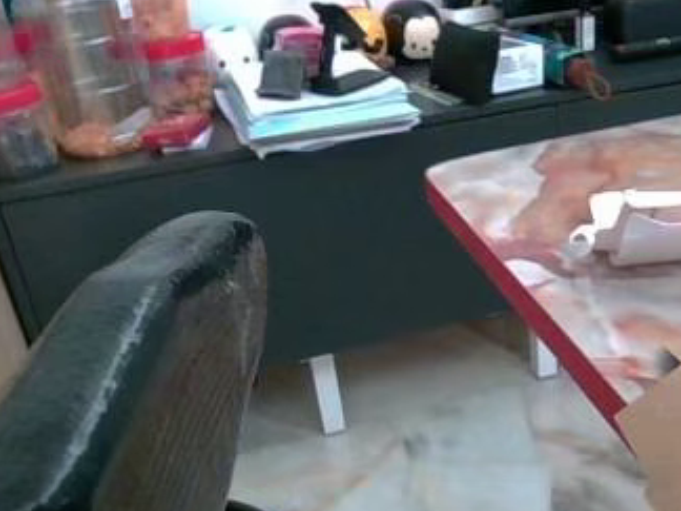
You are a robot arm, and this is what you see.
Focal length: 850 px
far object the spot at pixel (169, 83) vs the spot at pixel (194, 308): spot at pixel (169, 83)
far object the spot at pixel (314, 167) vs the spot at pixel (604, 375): spot at pixel (314, 167)
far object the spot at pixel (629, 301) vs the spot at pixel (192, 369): spot at pixel (629, 301)
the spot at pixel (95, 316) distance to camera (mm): 71
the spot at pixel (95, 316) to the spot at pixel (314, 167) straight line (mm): 1074
